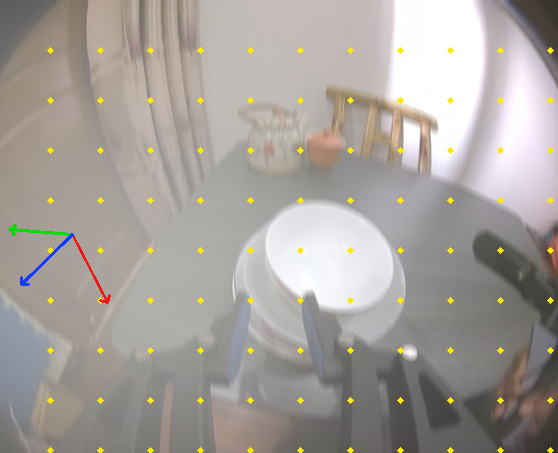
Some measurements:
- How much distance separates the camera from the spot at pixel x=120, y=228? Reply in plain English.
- Maybe 71.3 cm.
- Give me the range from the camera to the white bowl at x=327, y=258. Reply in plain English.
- About 19.3 cm.
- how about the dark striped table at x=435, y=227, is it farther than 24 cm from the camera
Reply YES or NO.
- YES
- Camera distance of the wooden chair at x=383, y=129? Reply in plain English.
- I'd estimate 61.2 cm.
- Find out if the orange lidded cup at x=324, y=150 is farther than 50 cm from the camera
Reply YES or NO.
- NO
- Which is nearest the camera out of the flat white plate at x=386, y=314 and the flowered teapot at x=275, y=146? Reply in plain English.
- The flat white plate sits closer.
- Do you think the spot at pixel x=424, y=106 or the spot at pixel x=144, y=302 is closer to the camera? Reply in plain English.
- The spot at pixel x=144, y=302 is closer to the camera.
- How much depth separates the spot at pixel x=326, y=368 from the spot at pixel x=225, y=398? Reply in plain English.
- Around 10.2 cm, I think.
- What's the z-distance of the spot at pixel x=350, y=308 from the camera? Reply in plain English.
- Roughly 14.1 cm.
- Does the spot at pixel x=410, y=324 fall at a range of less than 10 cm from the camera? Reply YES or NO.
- NO
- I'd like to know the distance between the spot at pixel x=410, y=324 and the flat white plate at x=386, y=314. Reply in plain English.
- Roughly 11.3 cm.
